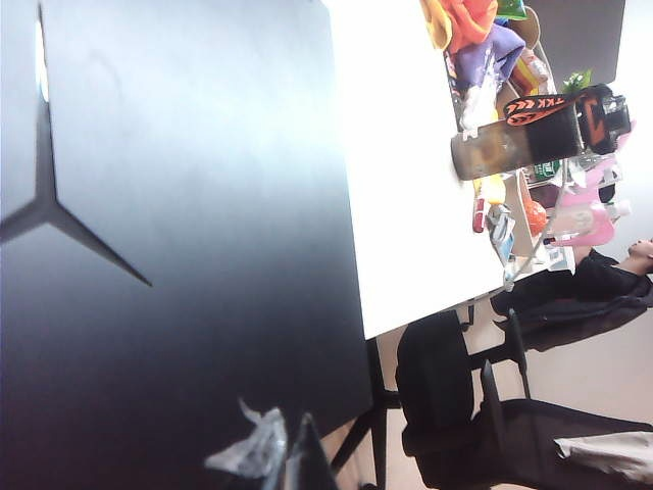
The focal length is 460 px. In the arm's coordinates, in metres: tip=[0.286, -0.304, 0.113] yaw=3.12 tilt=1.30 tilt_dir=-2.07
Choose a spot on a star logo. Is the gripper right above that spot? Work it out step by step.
Star logo: pixel (47, 209)
Going straight down, the gripper lands at: (94, 446)
Offset right in the image ≈ -0.034 m
Offset up in the image ≈ 0.054 m
Image right, in the arm's axes = (cos(yaw), sin(yaw)) = (cos(3.12), sin(3.12)) = (-1.000, 0.022)
Image up, in the arm's axes = (-sin(yaw), cos(yaw)) = (-0.022, -1.000)
Move = offset right * image right + offset up * image up = -0.034 * (-1.000, 0.022) + 0.054 * (-0.022, -1.000) = (0.033, -0.055) m
Goal = tip + move = (0.286, -0.304) + (0.033, -0.055) = (0.319, -0.359) m
Length of the move = sqrt(0.033^2 + (-0.055)^2) = 0.064 m
Lined up (within 0.02 m)? 0.064 >= 0.02, so no
